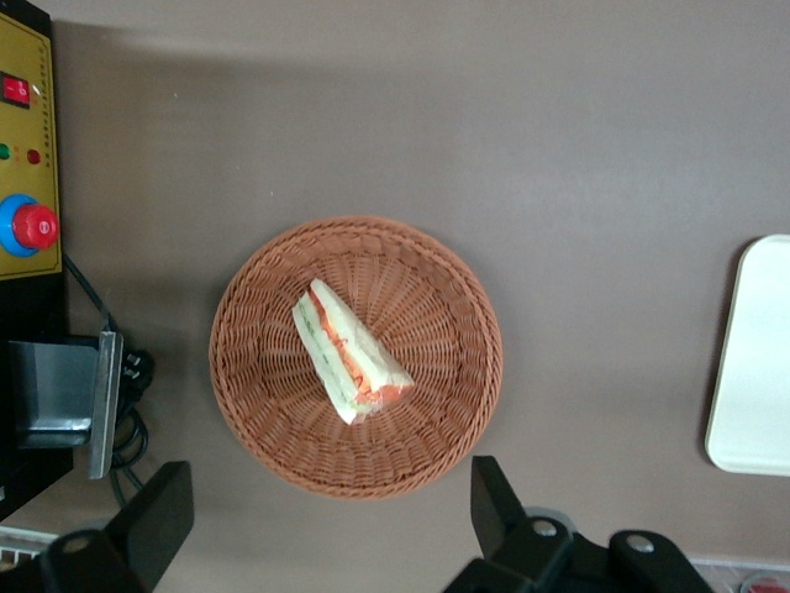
<question>What horizontal direction in the frame should the round reddish-brown wicker basket at <410, 289> be shifted so that it lines up with the gripper? Answer in JSON.</question>
<answer>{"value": "left"}</answer>
<question>Does pushing the gripper 33 centimeters ahead make its fingertips undershoot the sandwich at <363, 379>? Answer in JSON.</question>
<answer>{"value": false}</answer>
<question>In image coordinates, must the round reddish-brown wicker basket at <410, 289> move up or down to reach the sandwich at <363, 379>? Answer in JSON.</question>
<answer>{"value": "down"}</answer>
